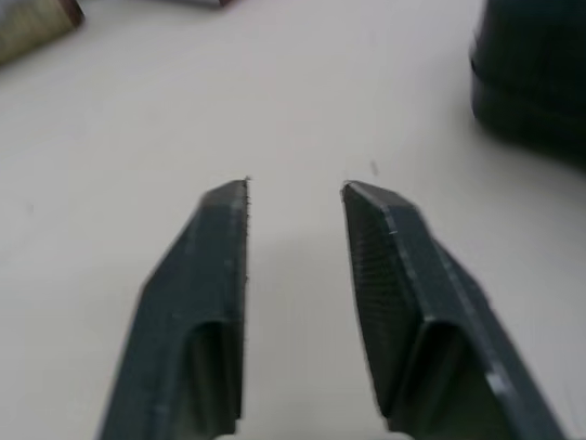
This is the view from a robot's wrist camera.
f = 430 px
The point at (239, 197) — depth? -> about 3.2 inches
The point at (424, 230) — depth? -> about 2.8 inches
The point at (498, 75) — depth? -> about 6.2 inches
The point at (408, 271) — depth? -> about 2.5 inches
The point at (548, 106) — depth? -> about 6.0 inches
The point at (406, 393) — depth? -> about 2.6 inches
